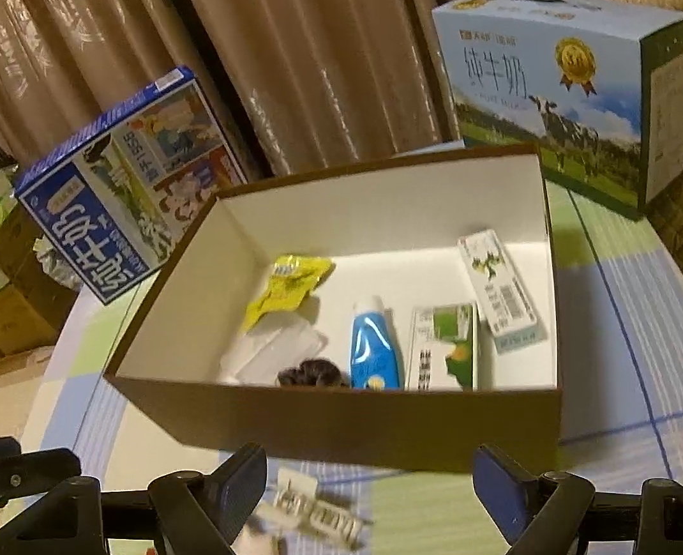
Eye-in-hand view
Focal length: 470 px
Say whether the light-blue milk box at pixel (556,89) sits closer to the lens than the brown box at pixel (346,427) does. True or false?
false
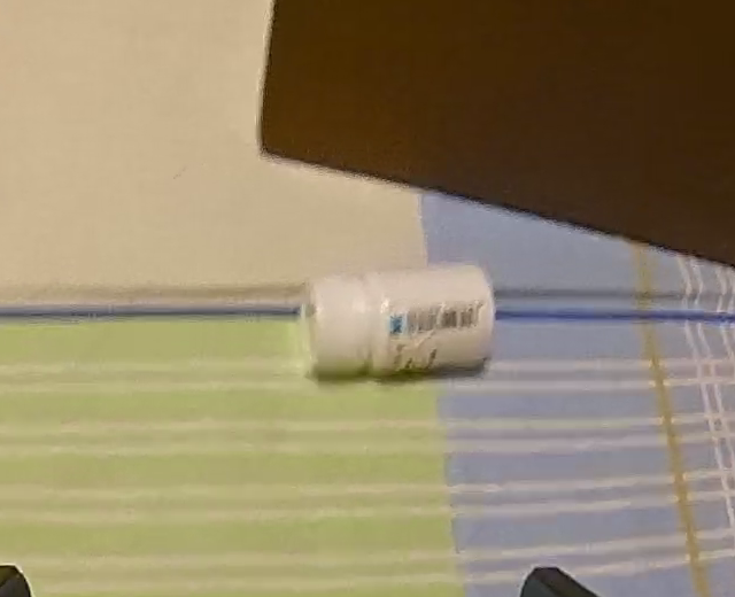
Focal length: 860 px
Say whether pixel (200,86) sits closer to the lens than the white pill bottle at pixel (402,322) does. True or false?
false
